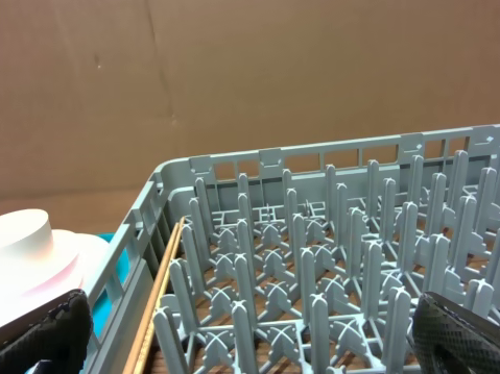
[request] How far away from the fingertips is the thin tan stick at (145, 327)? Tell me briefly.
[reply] From the end effector fingertips to the thin tan stick at (145, 327) it is 23.9 cm.
